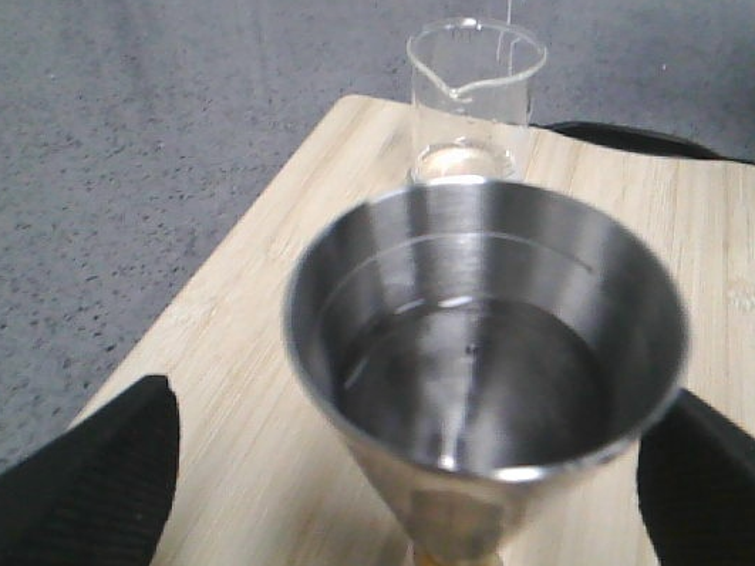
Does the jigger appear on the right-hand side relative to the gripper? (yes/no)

Yes.

